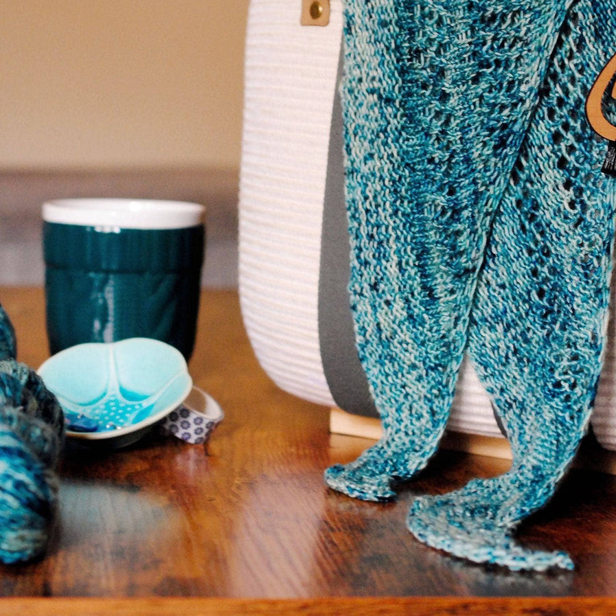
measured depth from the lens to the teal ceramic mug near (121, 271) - 84.5 centimeters.
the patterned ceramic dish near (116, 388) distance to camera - 79.3 centimeters.
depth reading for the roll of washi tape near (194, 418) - 79.1 centimeters.
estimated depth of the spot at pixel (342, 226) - 74.6 centimeters.
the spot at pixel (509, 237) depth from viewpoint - 70.2 centimeters.
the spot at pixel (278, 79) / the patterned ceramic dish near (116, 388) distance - 19.3 centimeters.
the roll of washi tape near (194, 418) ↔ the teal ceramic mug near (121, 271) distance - 10.8 centimeters.
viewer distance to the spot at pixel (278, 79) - 76.7 centimeters.
